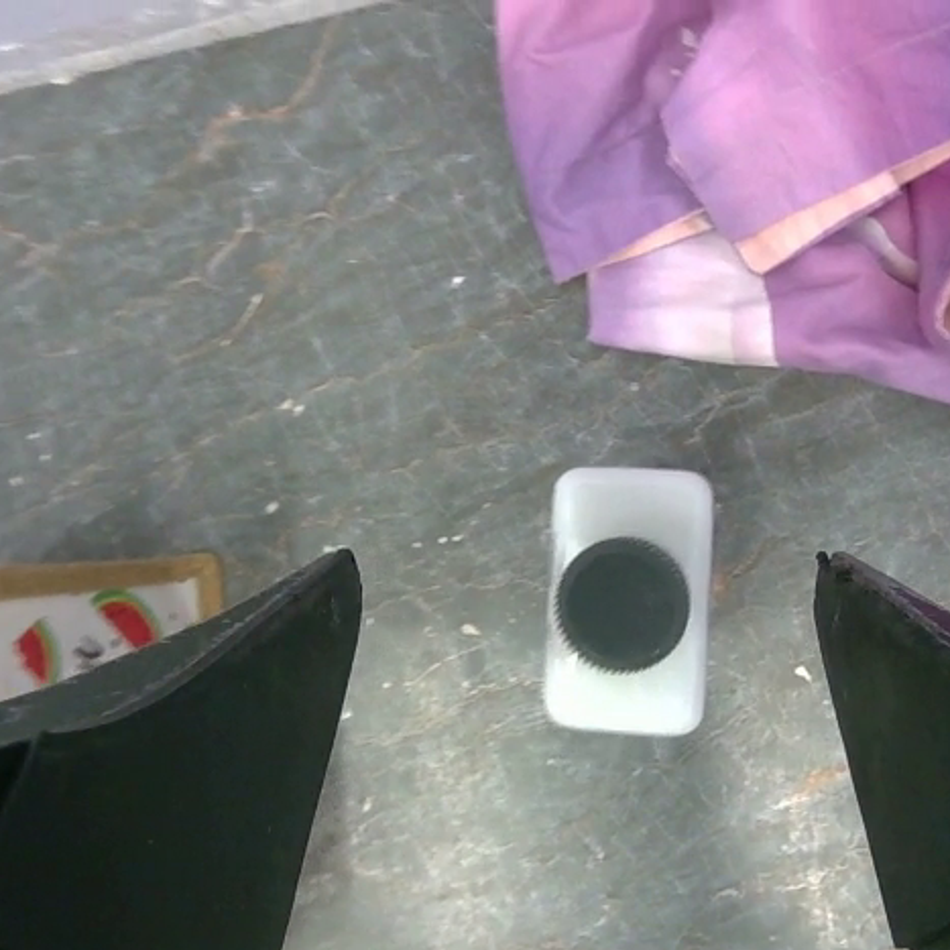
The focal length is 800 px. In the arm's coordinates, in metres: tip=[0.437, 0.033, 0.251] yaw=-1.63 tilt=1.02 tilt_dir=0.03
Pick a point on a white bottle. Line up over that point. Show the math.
White bottle: pixel (631, 527)
Where the gripper would land: (617, 583)
Error right in the image ≈ 0.003 m
Error up in the image ≈ 0.015 m
Image right, in the arm's axes = (cos(yaw), sin(yaw)) = (cos(-1.63), sin(-1.63)) = (-0.059, -0.998)
Image up, in the arm's axes = (-sin(yaw), cos(yaw)) = (0.998, -0.059)
Move = error right × image right + error up × image up = 0.003 × (-0.059, -0.998) + 0.015 × (0.998, -0.059) = (0.015, -0.004) m
Goal = tip + move = (0.437, 0.033) + (0.015, -0.004) = (0.452, 0.029) m
Distance to move = √(0.015² + (-0.004)²) = 0.016 m
Lined up to begin with (within 0.02 m)? 0.016 < 0.02, so yes
